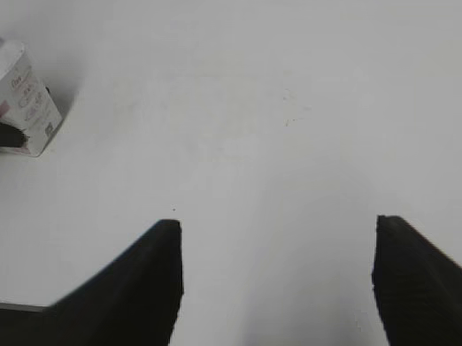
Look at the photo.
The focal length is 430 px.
Operator: What distance along the pointing axis separates the jaws from the bottle? Tell me briefly.
Robot: Still 26.7 cm.
Operator: Please report the left/right offset of the bottle from the gripper. Tell me briefly.
Robot: Close to 21.4 cm to the left.
